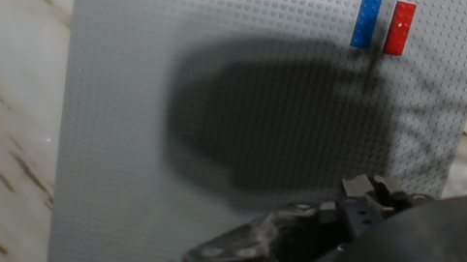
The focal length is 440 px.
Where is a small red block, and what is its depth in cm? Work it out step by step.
Pixel: (406, 9)
Edges: (392, 54), (407, 3)
Apparent size = sqrt((407 - 392)^2 + (54 - 3)^2) = 53 px
Physical size ≈ 4.8 cm
Depth = focal length * physical size / apparent size = 440 * 4.8 / 53 = 39.8 cm
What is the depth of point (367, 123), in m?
0.432
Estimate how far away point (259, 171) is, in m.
0.437
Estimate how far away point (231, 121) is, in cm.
42.1
